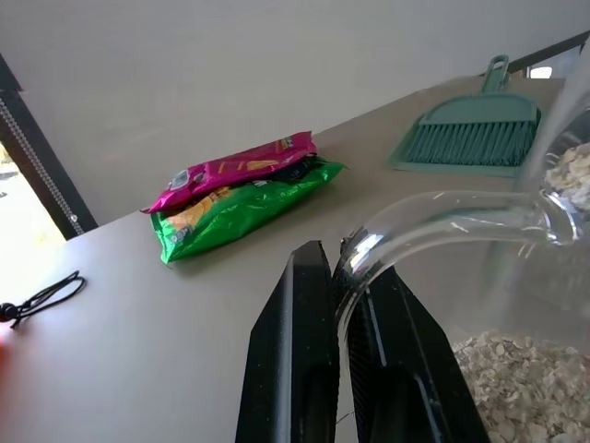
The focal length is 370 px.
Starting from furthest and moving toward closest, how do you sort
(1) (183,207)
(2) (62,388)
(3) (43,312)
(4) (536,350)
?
(1) (183,207) → (3) (43,312) → (2) (62,388) → (4) (536,350)

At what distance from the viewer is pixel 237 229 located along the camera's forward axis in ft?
1.103

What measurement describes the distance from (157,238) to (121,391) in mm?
192

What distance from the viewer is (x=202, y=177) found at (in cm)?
41.0

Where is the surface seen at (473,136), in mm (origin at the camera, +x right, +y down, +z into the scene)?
(192, -94, 386)

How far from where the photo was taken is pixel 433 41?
79.7 cm

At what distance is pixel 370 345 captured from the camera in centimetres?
6.3

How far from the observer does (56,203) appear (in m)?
0.583

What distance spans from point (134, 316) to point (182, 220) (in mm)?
109

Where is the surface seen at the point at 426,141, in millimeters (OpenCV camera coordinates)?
(150, -93, 411)

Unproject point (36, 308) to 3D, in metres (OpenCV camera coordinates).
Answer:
(-0.232, 0.076, 0.323)

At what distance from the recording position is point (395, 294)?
0.069 m

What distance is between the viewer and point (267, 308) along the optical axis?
0.229 feet

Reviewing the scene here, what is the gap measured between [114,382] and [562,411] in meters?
0.228

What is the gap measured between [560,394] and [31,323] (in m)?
0.363

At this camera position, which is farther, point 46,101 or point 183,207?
point 46,101

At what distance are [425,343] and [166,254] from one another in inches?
12.11

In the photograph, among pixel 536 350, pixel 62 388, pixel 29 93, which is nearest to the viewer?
pixel 536 350

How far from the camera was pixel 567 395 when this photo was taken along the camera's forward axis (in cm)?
10.8

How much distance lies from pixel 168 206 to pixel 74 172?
0.257 m

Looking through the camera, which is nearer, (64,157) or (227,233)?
(227,233)

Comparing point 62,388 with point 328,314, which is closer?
point 328,314

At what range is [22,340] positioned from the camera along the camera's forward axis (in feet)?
0.940
